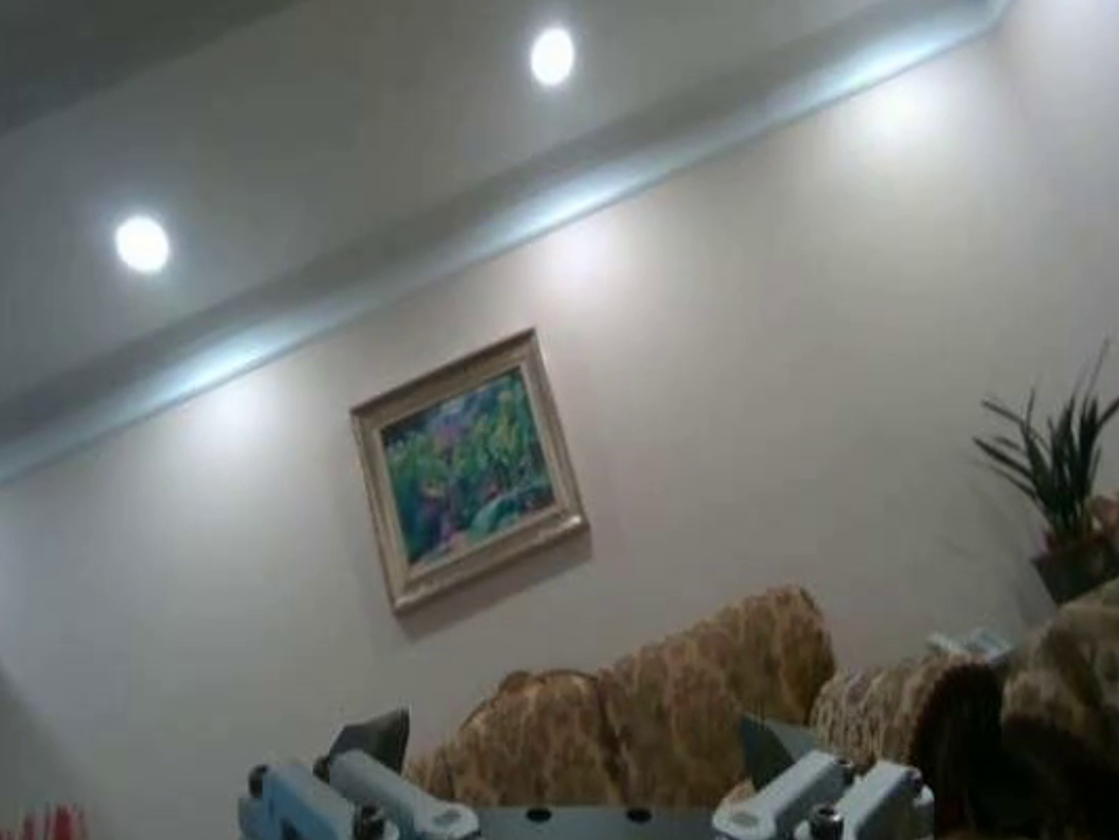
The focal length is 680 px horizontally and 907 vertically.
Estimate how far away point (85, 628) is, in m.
2.738
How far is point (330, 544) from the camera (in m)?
2.754
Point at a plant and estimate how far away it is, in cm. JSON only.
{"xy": [1057, 465], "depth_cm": 238.9}
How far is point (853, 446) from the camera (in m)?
2.720
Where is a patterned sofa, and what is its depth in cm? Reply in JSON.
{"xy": [647, 708], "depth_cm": 225.7}
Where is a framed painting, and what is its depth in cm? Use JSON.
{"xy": [469, 467], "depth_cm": 278.4}
